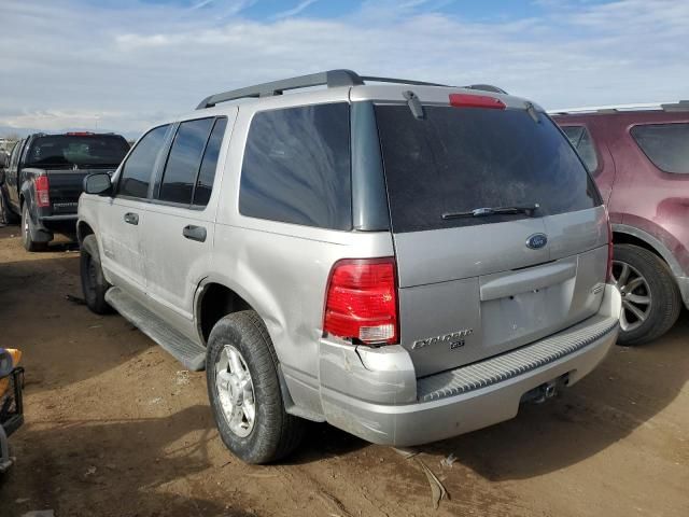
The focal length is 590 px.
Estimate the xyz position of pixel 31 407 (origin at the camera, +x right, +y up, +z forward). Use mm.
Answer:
(-2120, -1011, 3973)

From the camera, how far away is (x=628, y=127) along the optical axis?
5074 millimetres

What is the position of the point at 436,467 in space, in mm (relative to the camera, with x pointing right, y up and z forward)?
(509, -1157, 3238)

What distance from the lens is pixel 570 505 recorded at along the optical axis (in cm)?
289

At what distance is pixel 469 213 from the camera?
2.67 meters

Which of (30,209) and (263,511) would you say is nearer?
(263,511)

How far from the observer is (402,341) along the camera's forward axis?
245cm

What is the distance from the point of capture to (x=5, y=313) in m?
6.18

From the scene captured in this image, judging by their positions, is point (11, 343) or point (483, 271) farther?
point (11, 343)

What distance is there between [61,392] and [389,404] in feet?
9.55

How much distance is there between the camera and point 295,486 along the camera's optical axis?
10.1ft

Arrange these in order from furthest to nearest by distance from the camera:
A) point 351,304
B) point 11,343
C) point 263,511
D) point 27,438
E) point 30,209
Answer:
point 30,209
point 11,343
point 27,438
point 263,511
point 351,304

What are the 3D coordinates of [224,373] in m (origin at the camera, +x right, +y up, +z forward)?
(-0.68, -0.65, 3.33)

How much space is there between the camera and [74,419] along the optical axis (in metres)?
3.81

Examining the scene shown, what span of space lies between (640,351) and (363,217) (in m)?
3.62

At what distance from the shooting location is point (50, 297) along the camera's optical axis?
269 inches

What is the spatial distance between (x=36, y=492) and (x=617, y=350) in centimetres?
441

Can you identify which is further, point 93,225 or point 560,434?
point 93,225

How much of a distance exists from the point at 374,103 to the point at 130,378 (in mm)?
3020

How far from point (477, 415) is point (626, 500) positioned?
3.51 feet

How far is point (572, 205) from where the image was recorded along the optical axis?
3.18 metres

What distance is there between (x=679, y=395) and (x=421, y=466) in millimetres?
2141

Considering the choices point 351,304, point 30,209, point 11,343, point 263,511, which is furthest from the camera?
point 30,209
